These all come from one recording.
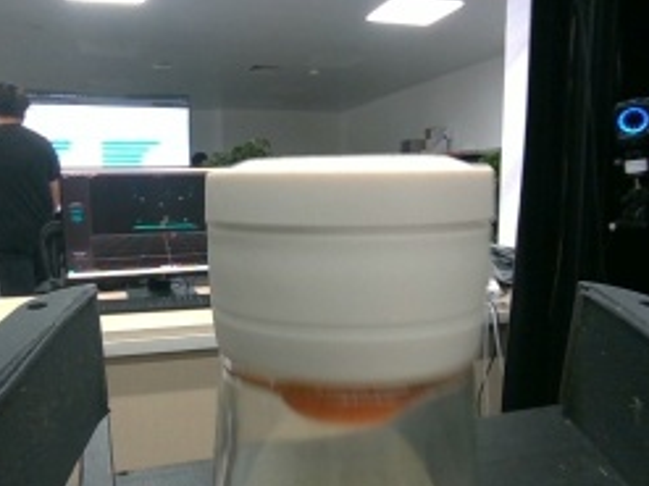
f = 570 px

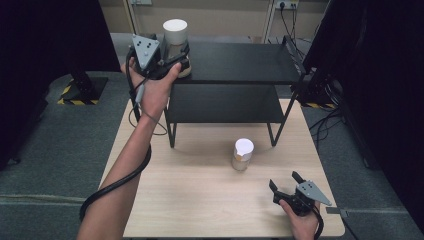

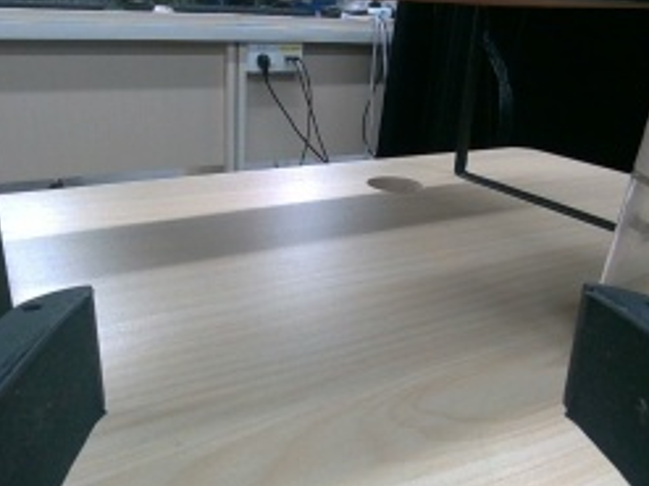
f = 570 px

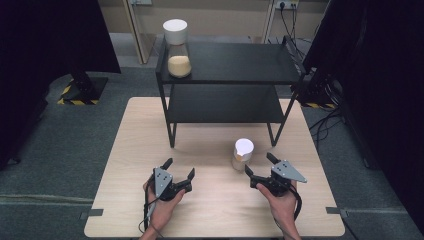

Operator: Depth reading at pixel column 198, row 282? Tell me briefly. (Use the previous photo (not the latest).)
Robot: Depth: 36.5 cm.
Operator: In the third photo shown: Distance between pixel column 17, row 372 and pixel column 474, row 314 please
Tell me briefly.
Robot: Estimated: 31.0 cm.
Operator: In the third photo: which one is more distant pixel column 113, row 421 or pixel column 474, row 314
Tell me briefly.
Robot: It would be pixel column 474, row 314.
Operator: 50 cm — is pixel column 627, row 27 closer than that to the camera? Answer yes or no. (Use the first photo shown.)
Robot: no
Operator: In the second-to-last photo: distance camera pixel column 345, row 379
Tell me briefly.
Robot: That's 27.1 cm.
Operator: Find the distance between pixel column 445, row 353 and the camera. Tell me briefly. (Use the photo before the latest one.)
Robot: About 30.2 cm.
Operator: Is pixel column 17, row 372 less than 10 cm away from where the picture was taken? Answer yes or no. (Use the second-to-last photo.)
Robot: yes
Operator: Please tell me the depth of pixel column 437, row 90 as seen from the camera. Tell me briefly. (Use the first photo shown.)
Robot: It's 549.0 cm away.
